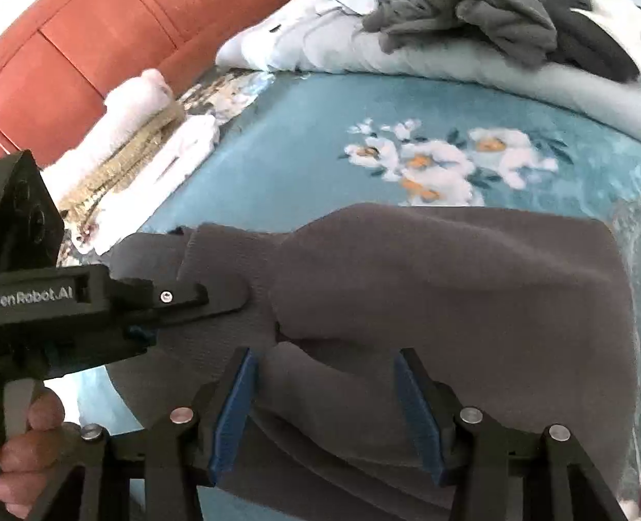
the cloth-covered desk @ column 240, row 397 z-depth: Not visible
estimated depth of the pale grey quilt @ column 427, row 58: 32.7 cm
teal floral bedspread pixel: column 302, row 147
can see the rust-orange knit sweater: No
